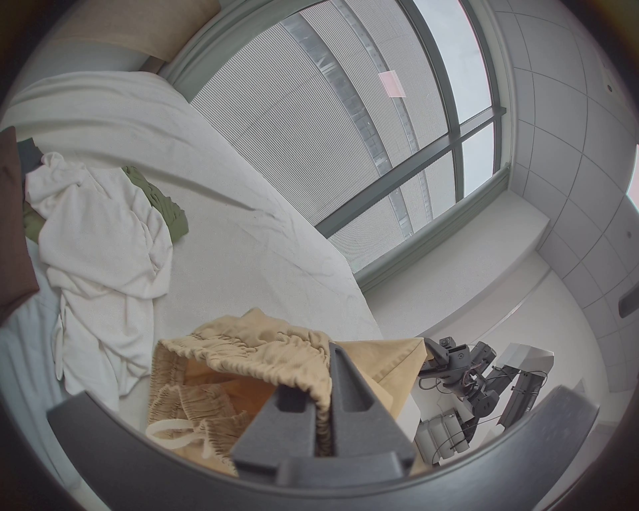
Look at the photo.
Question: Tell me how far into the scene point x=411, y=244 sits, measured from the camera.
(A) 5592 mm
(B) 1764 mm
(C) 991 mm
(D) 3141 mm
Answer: (B) 1764 mm

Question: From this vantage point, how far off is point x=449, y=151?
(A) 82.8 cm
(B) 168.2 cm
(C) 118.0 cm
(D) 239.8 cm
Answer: (C) 118.0 cm

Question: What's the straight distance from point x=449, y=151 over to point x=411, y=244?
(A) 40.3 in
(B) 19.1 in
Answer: (A) 40.3 in

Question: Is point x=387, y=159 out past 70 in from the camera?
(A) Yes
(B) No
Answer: (B) No

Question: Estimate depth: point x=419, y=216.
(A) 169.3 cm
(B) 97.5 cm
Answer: (A) 169.3 cm

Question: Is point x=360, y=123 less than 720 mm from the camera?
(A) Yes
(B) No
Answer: (B) No

